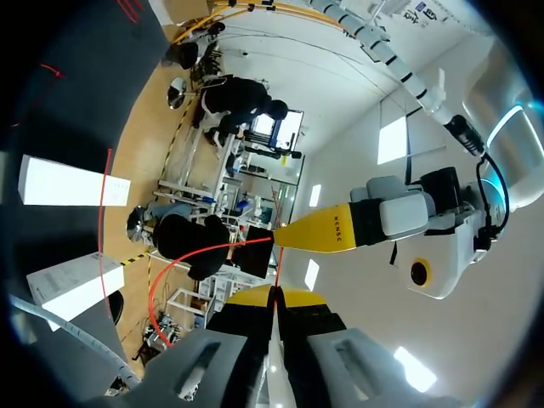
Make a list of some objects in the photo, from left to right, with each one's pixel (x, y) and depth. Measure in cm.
- white box: [204, 289]; 408.7 cm
- white box: [221, 284]; 413.2 cm
- computer monitor: [283, 134]; 221.5 cm

